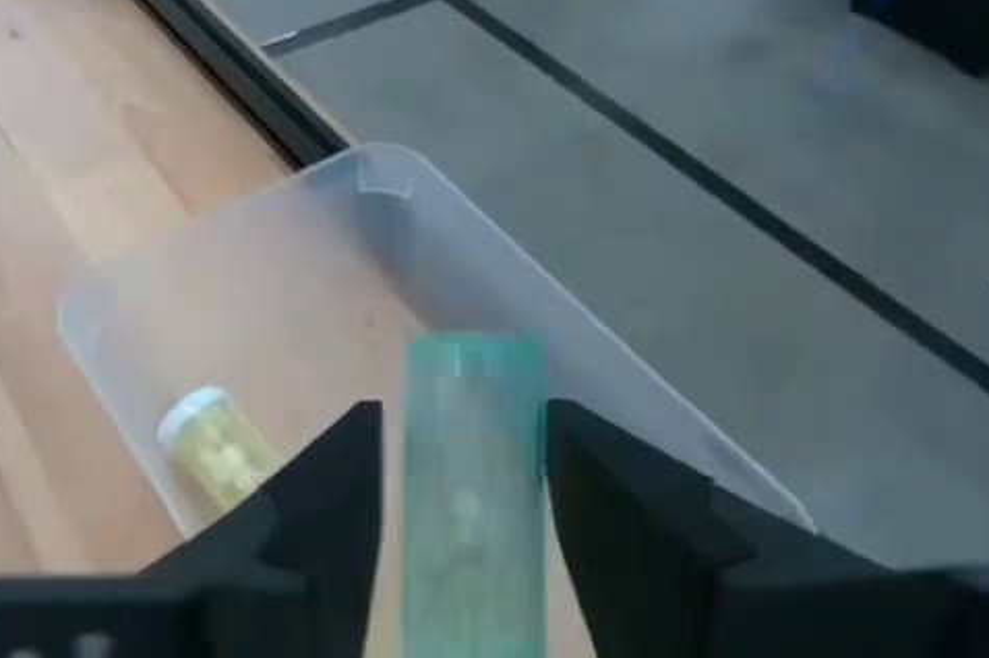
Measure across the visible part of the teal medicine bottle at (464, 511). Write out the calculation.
Physical size ≈ 2.1 cm
Opposite edges: (404, 511), (545, 511)
Apparent size = 545 - 404 = 141 px
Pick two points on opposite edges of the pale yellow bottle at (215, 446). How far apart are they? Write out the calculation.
Physical size ≈ 2.6 cm
Opposite edges: (186, 472), (247, 419)
Apparent size = √((247 - 186)² + (472 - 419)²) = 81 px
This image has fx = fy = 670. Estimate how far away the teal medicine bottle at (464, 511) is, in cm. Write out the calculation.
Distance = focal length · physical size / apparent size = 670 · 2.1 / 141 = 10.0 cm
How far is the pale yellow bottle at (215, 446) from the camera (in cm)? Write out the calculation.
Distance = focal length · physical size / apparent size = 670 · 2.6 / 81 = 21.5 cm
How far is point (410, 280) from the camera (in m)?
0.267
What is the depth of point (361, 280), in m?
0.275
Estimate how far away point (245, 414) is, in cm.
23.7
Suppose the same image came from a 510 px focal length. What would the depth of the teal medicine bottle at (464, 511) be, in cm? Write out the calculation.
Distance = focal length · physical size / apparent size = 510 · 2.1 / 141 = 7.6 cm
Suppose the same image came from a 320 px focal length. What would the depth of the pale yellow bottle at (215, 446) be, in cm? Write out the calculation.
Distance = focal length · physical size / apparent size = 320 · 2.6 / 81 = 10.3 cm
